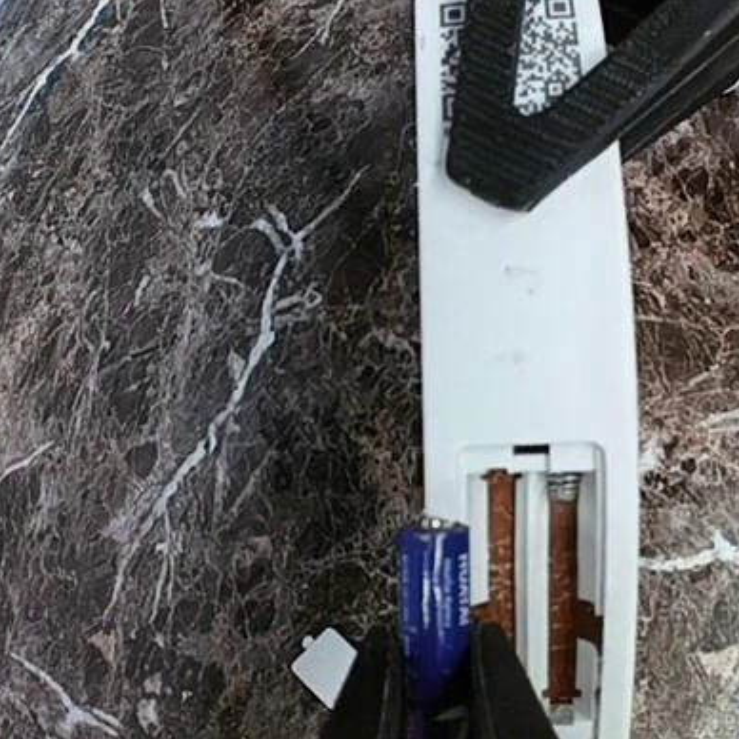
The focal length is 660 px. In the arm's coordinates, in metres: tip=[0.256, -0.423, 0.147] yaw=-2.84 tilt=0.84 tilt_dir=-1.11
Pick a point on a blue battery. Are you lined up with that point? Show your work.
Blue battery: at (439, 587)
Spot straight below the gripper: (437, 649)
Error right in the image ≈ 0.002 m
Error up in the image ≈ 0.011 m
Image right, in the arm's axes = (cos(yaw), sin(yaw)) = (cos(-2.84), sin(-2.84)) = (-0.955, -0.297)
Image up, in the arm's axes = (-sin(yaw), cos(yaw)) = (0.297, -0.955)
Move = error right · image right + error up · image up = 0.002 · (-0.955, -0.297) + 0.011 · (0.297, -0.955) = (0.001, -0.011) m
New position = tip + move = (0.256, -0.423) + (0.001, -0.011) = (0.257, -0.434) m
Length of the move = √(0.001² + (-0.011)²) = 0.011 m
Lined up (within 0.02 m)? 0.011 < 0.02, so yes
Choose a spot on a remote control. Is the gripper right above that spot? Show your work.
Remote control: at (524, 301)
Spot straight below the gripper: (437, 649)
Error right in the image ≈ 0.016 m
Error up in the image ≈ 0.055 m
Image right, in the arm's axes = (cos(yaw), sin(yaw)) = (cos(-2.84), sin(-2.84)) = (-0.955, -0.297)
Image up, in the arm's axes = (-sin(yaw), cos(yaw)) = (0.297, -0.955)
Move = error right · image right + error up · image up = 0.016 · (-0.955, -0.297) + 0.055 · (0.297, -0.955) = (0.001, -0.057) m
New position = tip + move = (0.256, -0.423) + (0.001, -0.057) = (0.257, -0.480) m
Length of the move = √(0.001² + (-0.057)²) = 0.057 m
Lined up (within 0.02 m)? 0.057 ≥ 0.02, so no
